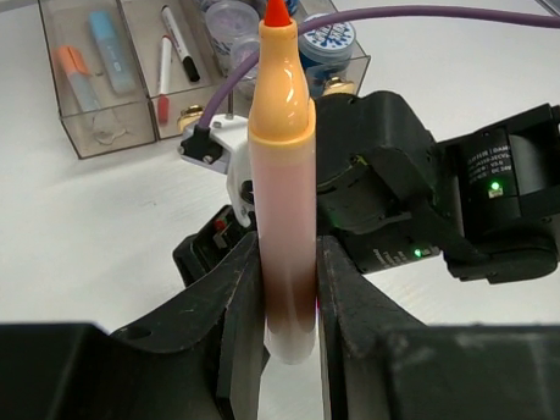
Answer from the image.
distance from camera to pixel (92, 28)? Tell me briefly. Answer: About 55.5 cm from the camera.
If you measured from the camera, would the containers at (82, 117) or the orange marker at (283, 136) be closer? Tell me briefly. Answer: The orange marker, by the look of it.
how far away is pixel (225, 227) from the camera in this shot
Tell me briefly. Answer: Depth: 29.9 cm.
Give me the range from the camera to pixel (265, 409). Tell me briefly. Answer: 9.6 cm from the camera.
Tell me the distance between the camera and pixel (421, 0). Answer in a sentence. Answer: The depth is 66.7 cm.
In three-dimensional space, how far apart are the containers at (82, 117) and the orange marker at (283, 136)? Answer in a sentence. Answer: I'd say 39.3 cm.
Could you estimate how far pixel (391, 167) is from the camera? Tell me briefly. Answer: 22.2 cm.
